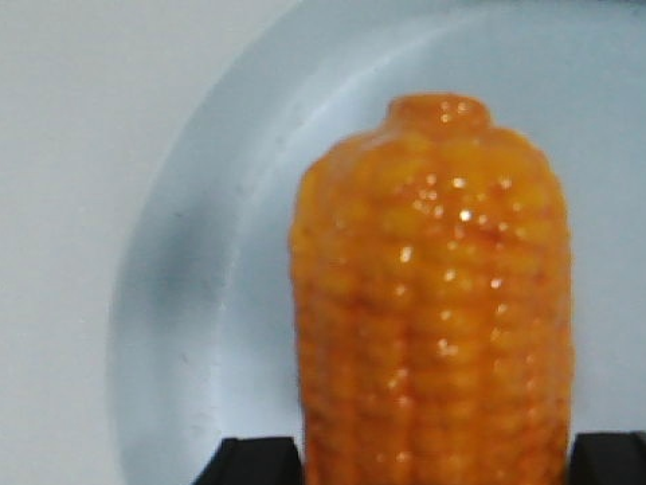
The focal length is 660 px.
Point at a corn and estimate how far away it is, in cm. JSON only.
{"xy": [430, 241], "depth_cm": 8.8}
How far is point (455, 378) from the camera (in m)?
0.091
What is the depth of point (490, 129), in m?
0.097
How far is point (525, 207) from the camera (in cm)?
9.1
